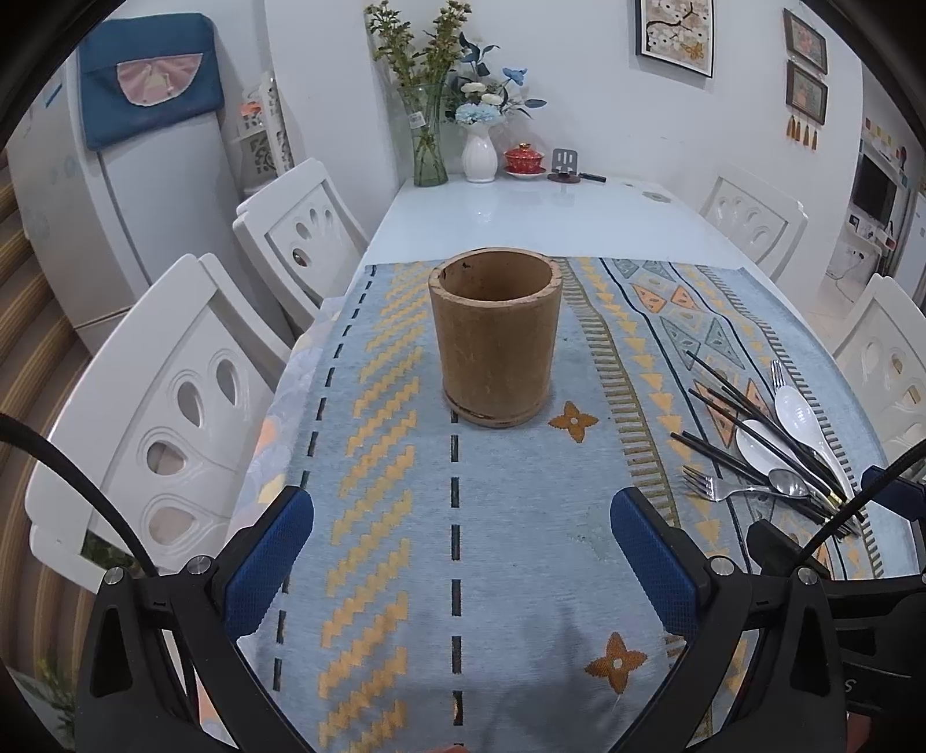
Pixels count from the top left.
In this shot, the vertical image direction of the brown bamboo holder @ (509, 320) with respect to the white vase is down.
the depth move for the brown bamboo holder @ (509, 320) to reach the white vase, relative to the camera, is farther
